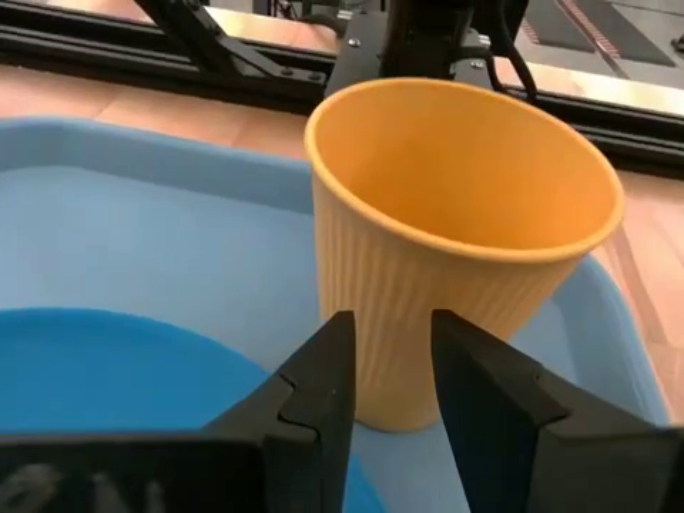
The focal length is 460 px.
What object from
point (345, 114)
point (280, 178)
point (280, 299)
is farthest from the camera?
point (280, 178)

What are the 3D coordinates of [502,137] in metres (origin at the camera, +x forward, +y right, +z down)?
(0.144, 0.051, -0.037)

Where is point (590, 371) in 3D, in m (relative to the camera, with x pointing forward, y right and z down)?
(0.194, 0.107, 0.049)

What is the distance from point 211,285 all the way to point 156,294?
0.024m

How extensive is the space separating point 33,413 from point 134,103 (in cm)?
24.4

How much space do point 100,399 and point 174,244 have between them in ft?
0.300

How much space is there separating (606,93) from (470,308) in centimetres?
41.6

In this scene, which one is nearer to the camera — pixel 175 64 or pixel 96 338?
pixel 96 338

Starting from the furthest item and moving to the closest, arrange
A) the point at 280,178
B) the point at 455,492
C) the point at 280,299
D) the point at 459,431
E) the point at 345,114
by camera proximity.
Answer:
1. the point at 280,178
2. the point at 280,299
3. the point at 455,492
4. the point at 345,114
5. the point at 459,431

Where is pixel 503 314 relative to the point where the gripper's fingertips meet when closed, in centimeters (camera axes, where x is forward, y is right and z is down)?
(0.1, 2.4, -0.5)

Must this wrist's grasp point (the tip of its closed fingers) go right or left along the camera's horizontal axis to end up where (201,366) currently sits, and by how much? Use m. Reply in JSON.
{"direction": "left", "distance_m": 0.064}

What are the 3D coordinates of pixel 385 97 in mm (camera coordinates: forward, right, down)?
(140, 13, -48)

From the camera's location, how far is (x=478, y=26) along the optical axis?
323mm

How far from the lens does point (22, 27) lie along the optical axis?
0.372 m

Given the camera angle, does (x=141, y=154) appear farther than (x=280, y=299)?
Yes

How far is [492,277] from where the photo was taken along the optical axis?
0.098 meters

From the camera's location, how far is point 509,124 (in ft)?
0.463

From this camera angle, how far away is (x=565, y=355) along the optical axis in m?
0.206

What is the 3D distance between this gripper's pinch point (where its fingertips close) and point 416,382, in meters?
0.036

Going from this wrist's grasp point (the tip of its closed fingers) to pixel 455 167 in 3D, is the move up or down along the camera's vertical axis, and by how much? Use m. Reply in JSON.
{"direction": "up", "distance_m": 0.049}

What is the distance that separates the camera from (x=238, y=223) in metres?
0.251

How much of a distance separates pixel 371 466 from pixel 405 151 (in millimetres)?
111

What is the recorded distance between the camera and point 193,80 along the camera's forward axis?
0.347 m

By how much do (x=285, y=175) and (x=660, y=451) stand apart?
23.2 centimetres

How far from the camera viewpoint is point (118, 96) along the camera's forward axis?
341 mm

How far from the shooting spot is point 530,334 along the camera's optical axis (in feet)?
0.699

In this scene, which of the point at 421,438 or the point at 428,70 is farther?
the point at 428,70
